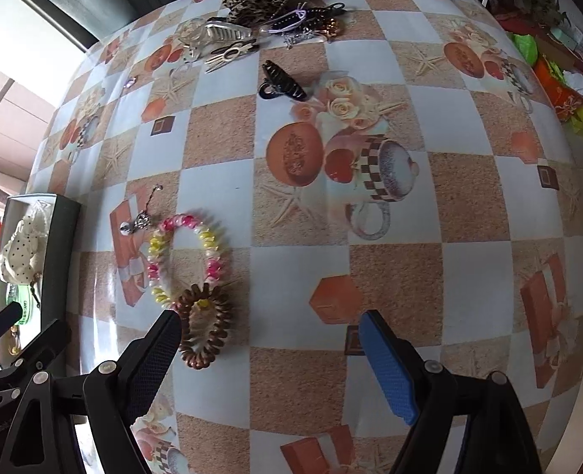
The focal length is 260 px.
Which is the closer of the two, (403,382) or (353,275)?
(403,382)

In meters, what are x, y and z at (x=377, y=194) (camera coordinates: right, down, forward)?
(0.058, -0.028, 0.165)

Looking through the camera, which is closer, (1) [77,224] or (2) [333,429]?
(2) [333,429]

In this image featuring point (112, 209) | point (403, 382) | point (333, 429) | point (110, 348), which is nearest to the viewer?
point (403, 382)

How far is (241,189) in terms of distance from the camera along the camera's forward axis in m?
0.183

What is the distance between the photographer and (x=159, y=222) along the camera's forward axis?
19.2cm

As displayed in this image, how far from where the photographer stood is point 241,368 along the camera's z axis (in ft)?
0.521

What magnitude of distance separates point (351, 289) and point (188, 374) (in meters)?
0.133

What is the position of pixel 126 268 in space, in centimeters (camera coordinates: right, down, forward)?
(-14.1, 2.7, 19.0)

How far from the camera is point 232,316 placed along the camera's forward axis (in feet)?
0.545

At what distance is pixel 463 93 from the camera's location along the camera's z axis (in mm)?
164

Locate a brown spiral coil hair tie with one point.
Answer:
(205, 333)

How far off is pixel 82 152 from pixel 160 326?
293 millimetres

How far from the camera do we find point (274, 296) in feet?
0.541

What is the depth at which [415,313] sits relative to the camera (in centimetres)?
14.7

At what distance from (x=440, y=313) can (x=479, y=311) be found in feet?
0.106

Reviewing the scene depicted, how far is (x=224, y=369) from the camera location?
0.160 metres

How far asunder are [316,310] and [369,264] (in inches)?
1.74
